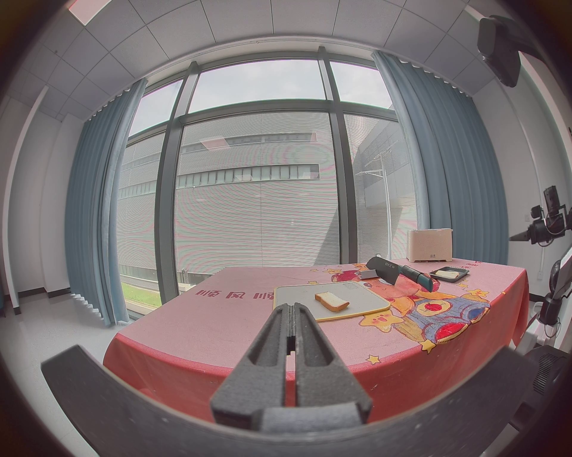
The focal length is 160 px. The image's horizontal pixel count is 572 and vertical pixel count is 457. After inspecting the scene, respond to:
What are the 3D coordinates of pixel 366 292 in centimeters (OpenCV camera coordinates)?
(4.1, 3.3, 7.1)

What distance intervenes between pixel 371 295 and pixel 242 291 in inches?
2.71

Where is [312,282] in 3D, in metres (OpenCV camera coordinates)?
(0.017, 0.035, 0.096)

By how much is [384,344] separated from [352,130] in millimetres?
289

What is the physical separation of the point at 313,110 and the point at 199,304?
0.295 meters

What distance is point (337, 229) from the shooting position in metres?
0.222

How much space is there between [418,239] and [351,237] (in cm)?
8.3

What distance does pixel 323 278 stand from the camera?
3.99 inches

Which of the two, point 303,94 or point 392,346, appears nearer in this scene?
point 392,346

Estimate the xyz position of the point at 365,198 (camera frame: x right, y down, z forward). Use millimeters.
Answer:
(124, -47, 227)

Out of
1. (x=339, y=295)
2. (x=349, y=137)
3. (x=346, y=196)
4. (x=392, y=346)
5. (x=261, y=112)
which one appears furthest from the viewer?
(x=349, y=137)

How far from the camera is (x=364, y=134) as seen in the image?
226 millimetres

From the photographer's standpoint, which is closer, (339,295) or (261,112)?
(339,295)

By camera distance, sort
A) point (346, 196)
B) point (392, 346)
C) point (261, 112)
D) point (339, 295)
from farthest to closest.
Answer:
point (261, 112), point (346, 196), point (339, 295), point (392, 346)

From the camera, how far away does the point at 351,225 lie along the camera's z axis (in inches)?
7.49

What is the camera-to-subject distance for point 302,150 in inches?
8.81

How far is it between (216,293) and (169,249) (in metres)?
0.198

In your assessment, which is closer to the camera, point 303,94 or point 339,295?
point 339,295

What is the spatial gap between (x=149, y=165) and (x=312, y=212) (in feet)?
1.025

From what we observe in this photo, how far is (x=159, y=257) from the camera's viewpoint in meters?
0.191

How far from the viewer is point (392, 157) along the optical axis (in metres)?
0.221

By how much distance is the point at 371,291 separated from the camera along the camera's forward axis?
0.071 metres

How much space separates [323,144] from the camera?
8.78 inches
